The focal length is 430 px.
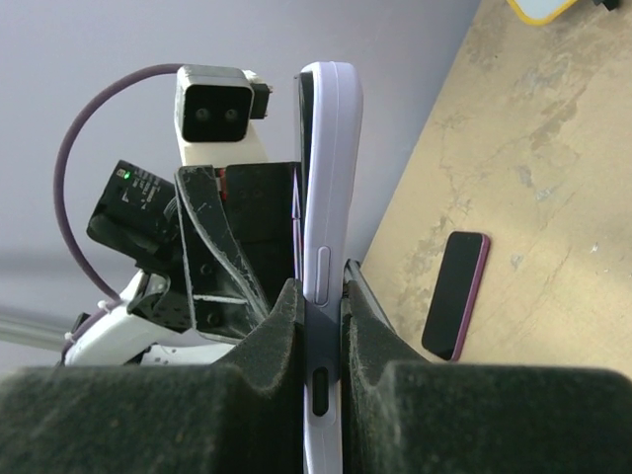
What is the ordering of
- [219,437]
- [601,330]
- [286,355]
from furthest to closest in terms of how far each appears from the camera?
[601,330] → [286,355] → [219,437]

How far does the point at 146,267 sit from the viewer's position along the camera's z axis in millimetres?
352

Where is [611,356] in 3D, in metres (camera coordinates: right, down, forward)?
(0.215, 0.087, 0.300)

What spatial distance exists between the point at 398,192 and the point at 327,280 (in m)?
0.631

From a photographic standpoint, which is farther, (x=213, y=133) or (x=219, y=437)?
(x=213, y=133)

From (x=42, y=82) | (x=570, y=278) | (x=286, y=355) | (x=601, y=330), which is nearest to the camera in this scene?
(x=286, y=355)

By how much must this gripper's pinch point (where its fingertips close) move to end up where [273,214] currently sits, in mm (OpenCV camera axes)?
(-30, -32, 123)

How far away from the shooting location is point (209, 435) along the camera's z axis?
31 mm

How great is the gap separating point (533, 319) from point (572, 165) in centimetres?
14.6

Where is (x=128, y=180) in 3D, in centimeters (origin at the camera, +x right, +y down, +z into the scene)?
(-13.4, -4.1, 31.1)

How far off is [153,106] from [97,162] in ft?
0.411

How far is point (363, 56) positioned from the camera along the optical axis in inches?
26.51

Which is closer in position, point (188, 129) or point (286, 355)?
point (286, 355)

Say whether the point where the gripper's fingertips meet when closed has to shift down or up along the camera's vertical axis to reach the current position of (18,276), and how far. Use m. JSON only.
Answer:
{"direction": "down", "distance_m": 0.050}

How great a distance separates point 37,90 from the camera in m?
0.623

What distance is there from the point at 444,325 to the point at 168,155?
484 millimetres

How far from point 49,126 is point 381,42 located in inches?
20.34

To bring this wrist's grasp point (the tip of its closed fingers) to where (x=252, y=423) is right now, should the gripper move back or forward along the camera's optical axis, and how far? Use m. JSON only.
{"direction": "back", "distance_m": 0.113}

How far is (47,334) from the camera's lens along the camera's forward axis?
0.759m

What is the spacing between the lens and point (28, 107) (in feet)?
2.067

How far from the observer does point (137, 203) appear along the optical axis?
0.313 metres

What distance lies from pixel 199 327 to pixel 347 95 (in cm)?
19.0

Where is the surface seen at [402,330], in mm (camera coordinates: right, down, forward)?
(119, 128, 582)

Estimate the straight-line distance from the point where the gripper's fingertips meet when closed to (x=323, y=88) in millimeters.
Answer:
72

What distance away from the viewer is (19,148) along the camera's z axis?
2.134 feet

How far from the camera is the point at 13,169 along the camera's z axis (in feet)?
2.167

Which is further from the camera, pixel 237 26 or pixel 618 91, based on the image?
pixel 237 26
